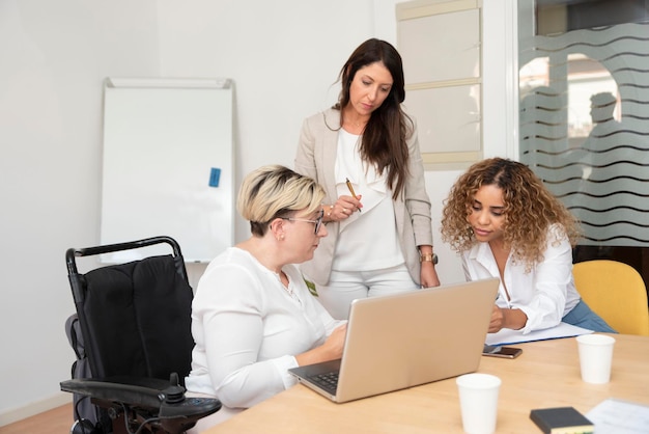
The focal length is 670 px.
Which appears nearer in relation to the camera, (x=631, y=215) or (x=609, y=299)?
(x=609, y=299)

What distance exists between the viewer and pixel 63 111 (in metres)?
3.57

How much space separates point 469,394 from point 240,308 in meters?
0.58

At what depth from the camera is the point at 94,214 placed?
379 centimetres

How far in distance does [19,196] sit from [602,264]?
267 centimetres

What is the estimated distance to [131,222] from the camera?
375cm

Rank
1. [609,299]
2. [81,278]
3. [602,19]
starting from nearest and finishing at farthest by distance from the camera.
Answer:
[81,278] < [609,299] < [602,19]

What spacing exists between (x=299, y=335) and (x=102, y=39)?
2.82m

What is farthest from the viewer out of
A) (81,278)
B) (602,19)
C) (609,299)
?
(602,19)

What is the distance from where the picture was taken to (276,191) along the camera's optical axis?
5.36 ft

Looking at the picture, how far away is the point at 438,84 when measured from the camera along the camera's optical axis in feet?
11.2

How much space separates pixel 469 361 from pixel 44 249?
8.77 feet

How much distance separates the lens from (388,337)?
1229 mm

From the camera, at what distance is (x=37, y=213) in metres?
3.40

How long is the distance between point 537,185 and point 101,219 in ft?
8.25

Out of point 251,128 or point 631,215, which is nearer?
point 631,215

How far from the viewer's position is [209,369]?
145 cm

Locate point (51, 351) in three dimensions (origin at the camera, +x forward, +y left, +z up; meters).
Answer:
(3.46, 1.41, -0.69)

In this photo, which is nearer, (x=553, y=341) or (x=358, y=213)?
(x=553, y=341)

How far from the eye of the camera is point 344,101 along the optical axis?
2.33 m

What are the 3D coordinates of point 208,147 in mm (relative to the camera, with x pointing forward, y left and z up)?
(3828, 659, 393)

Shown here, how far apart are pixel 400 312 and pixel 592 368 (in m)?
0.43

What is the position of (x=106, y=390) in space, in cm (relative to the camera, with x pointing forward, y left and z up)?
(139, 45, -36)
